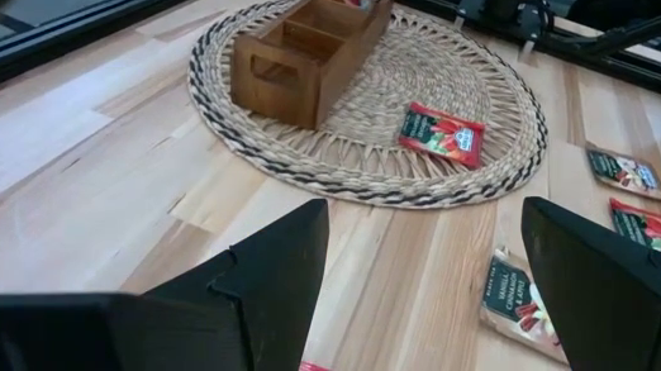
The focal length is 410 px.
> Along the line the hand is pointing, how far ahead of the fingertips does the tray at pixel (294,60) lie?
8.8 in
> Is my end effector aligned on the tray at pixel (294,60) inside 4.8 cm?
nope
